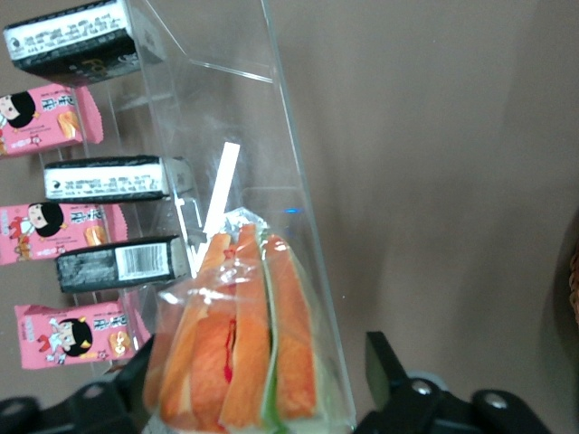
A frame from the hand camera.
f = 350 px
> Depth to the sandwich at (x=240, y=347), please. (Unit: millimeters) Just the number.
115
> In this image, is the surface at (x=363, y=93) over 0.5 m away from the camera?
no
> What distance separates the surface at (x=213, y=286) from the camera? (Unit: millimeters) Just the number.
145
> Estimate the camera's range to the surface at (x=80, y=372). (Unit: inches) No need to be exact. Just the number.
15
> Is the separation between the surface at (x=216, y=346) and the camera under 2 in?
no
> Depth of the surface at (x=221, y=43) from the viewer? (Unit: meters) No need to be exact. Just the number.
0.34
